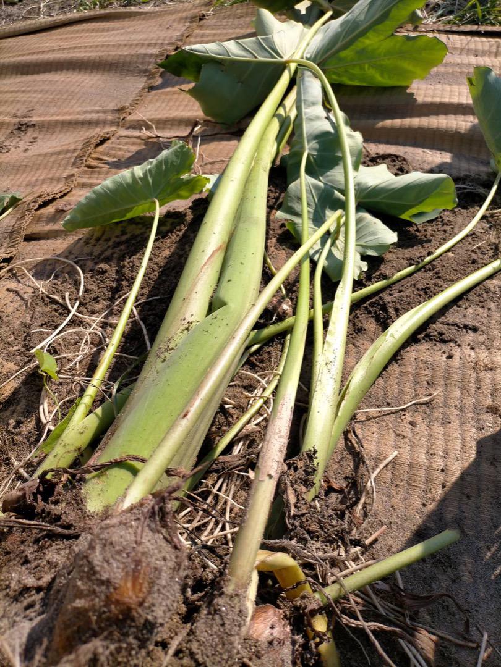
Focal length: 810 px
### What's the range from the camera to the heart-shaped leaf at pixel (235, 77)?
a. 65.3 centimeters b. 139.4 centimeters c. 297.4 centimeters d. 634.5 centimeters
b.

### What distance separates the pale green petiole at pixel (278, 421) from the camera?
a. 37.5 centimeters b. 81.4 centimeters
b.

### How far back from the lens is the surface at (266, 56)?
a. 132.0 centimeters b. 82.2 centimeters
a.

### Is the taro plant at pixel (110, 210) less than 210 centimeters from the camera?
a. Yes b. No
a.

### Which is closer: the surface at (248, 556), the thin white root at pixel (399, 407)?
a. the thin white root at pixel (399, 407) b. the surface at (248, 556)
b.

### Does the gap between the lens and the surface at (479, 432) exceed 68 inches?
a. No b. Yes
a.

